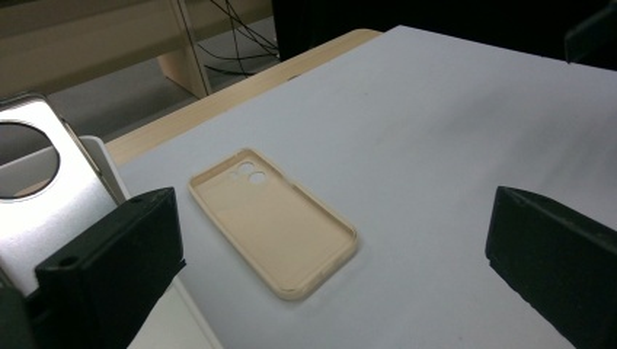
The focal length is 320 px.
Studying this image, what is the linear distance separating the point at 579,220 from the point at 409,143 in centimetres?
29.1

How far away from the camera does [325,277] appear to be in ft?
0.781

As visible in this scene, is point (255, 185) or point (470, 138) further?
point (470, 138)

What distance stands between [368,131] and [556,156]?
0.630ft

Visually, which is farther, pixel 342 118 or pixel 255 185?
pixel 342 118

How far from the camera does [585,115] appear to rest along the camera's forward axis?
361 mm

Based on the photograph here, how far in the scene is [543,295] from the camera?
69mm

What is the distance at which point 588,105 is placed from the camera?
375 mm

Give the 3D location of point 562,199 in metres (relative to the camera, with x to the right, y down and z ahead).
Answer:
(0.226, 0.022, 0.278)

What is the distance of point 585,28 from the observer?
0.759 ft

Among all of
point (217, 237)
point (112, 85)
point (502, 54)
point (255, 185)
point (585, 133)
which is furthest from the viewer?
point (112, 85)

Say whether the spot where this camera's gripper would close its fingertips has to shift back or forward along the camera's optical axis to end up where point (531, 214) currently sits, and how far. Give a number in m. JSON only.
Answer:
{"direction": "back", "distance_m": 0.040}

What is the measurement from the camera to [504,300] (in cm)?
21.7

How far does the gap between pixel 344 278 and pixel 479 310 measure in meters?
0.094

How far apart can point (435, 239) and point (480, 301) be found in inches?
2.18

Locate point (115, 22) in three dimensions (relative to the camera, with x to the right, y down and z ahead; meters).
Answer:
(-0.835, -0.662, 1.359)

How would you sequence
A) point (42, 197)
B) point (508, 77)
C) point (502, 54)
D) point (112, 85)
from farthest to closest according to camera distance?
point (112, 85), point (502, 54), point (508, 77), point (42, 197)

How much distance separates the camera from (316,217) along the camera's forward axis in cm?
28.0

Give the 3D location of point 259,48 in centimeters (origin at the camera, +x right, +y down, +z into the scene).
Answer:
(-34.7, -90.6, 225.8)

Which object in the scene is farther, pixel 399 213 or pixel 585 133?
pixel 585 133

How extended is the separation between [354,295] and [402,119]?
0.769 ft

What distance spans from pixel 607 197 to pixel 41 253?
447 mm

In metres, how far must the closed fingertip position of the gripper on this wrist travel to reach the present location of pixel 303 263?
0.148

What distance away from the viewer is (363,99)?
42.6 cm

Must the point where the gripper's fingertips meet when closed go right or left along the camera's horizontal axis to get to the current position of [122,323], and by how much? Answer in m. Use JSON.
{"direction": "left", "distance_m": 0.047}

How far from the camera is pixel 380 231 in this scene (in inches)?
10.48

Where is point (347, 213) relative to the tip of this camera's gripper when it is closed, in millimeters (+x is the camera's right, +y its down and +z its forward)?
(25, 27, 170)
